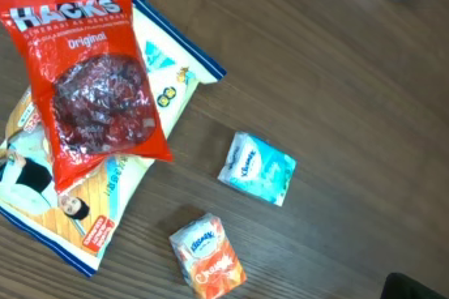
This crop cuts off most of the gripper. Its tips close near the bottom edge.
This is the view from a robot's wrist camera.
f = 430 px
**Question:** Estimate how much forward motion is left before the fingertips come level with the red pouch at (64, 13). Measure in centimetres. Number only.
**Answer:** 25.9

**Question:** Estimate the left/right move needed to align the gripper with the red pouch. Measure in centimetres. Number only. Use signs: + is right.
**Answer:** -7.8

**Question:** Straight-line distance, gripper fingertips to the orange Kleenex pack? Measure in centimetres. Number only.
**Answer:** 31.8

